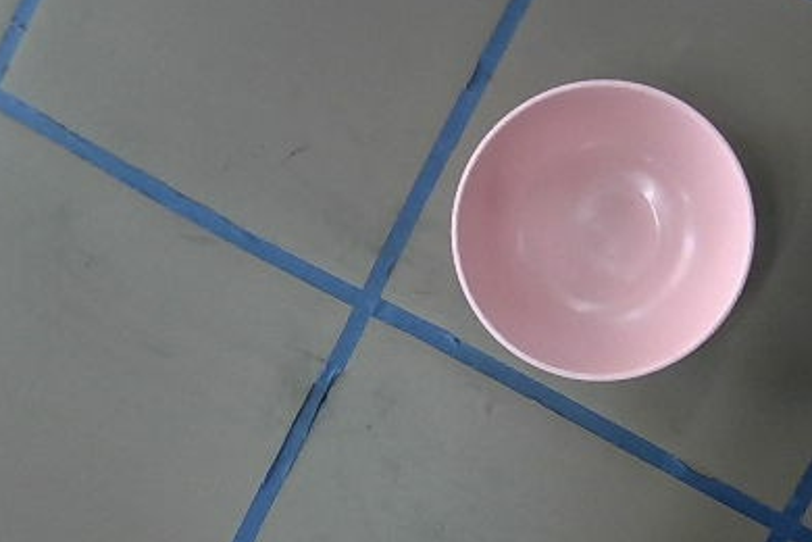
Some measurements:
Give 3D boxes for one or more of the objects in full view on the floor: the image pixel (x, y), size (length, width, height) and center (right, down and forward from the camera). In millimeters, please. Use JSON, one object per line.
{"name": "pink bowl", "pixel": [602, 230], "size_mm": [132, 131, 50], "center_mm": [93, -18, 451]}

